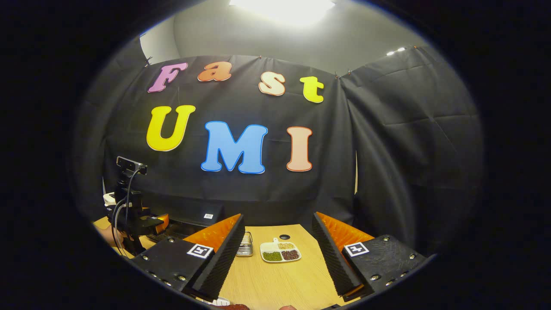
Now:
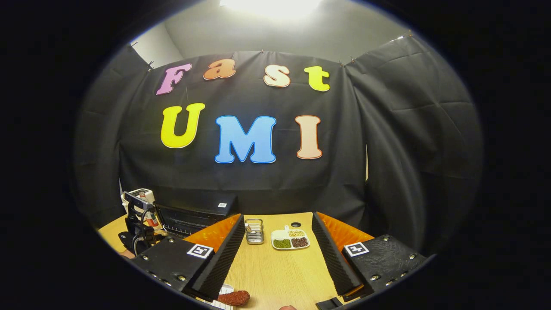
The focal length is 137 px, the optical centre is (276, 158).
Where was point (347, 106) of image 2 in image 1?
[340, 118]
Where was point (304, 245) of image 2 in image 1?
[295, 258]
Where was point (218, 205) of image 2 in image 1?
[204, 215]
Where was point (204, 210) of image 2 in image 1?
[188, 221]
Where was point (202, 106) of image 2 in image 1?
[192, 108]
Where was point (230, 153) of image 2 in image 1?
[217, 160]
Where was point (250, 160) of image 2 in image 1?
[238, 170]
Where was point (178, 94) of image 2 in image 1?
[169, 93]
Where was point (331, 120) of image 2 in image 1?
[323, 132]
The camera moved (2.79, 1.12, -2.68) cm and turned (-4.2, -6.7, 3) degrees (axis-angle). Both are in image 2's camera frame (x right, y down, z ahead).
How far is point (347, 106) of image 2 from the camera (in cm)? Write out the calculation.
In image 1: (340, 118)
Lens distortion: too large to triangulate
Depth by eye ≈ 78.4 cm
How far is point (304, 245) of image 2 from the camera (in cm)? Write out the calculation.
In image 1: (295, 258)
Lens distortion: too large to triangulate
Depth by eye ≈ 41.7 cm
